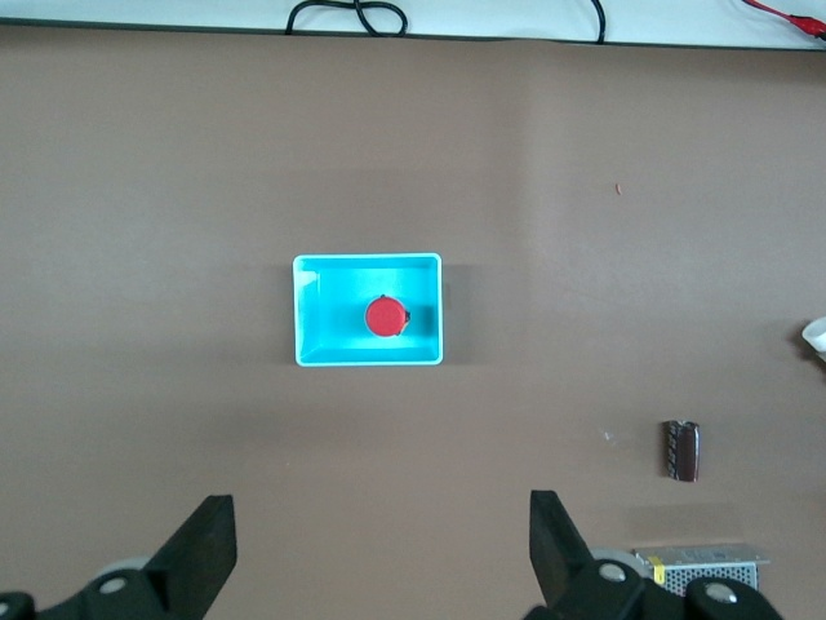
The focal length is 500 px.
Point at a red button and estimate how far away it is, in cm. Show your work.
Position in the image: (385, 317)
Endpoints: (371, 302), (400, 331)
Size in the image = sqrt((400 - 371)**2 + (331 - 302)**2) = 41 px
Physical size ~ 3.9 cm
Depth = focal length * physical size / size in the image = 500 * 3.9 / 41 = 47.6 cm
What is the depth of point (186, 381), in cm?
56.1
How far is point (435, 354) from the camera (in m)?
0.505
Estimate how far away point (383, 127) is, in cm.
55.0
